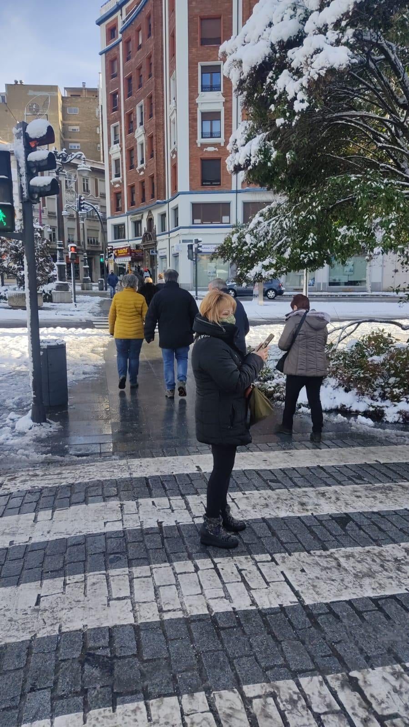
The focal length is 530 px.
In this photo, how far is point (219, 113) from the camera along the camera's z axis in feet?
121

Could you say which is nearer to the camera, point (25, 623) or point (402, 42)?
point (25, 623)

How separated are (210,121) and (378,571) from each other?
125 feet

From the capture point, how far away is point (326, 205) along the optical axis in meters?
6.79

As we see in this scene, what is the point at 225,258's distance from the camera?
8.52 metres

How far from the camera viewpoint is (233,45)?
23.3ft

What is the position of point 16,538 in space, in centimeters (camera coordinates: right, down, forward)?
(-139, 129, 391)

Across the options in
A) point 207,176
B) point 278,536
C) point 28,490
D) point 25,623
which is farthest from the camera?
point 207,176

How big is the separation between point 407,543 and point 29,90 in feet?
277

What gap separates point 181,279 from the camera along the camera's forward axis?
37.7m

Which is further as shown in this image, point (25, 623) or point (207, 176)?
point (207, 176)

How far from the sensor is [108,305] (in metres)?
27.8

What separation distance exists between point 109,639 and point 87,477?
2.37 m

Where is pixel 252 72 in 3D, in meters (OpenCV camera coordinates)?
(0.62, -3.72, 6.77)

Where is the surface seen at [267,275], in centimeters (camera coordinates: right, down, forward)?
(94, -132, 791)

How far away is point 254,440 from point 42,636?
12.3 ft

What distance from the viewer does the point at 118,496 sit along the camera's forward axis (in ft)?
15.1

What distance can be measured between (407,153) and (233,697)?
7203 millimetres

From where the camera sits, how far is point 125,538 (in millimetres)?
3854

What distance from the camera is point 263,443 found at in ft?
20.2

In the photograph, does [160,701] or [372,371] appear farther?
[372,371]

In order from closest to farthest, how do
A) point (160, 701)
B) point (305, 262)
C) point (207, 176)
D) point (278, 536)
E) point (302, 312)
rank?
point (160, 701)
point (278, 536)
point (302, 312)
point (305, 262)
point (207, 176)

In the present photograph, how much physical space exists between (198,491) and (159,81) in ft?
143
